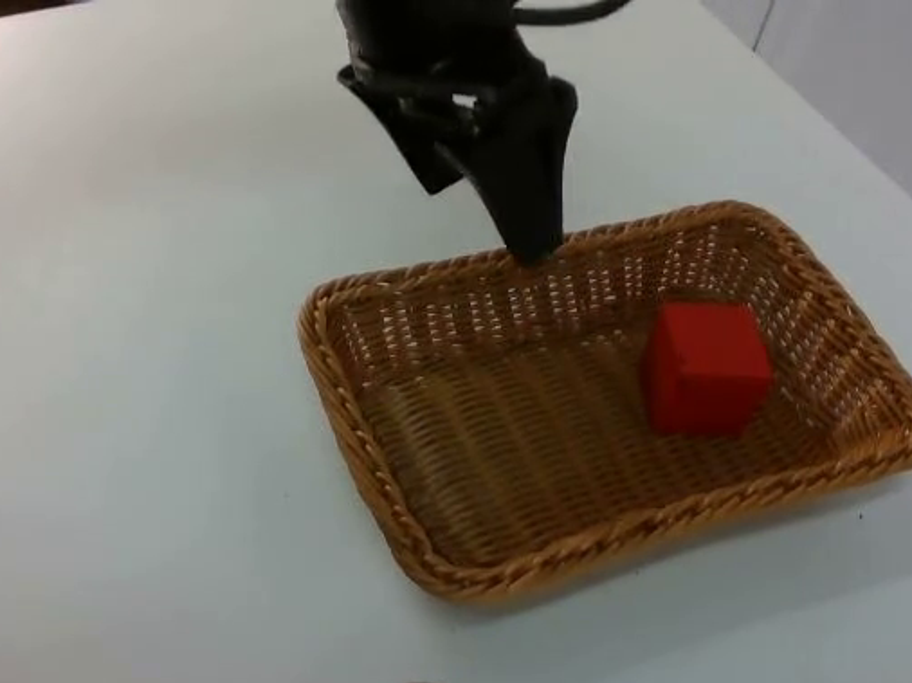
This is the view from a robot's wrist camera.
Query: Based on this photo, what's the distance between the cube at [709, 366] and the basket at [386, 489] in cm? Answer in a sentence.
Result: The real-world distance between the cube at [709, 366] and the basket at [386, 489] is approximately 18.0 cm.
Query: What is the depth value of the basket at [386, 489] in cm? Tell me briefly.
Result: The camera depth at the basket at [386, 489] is 49.6 cm.
Query: Does the cube at [709, 366] measure wider than 3.4 cm across? (yes/no)
Result: Yes.
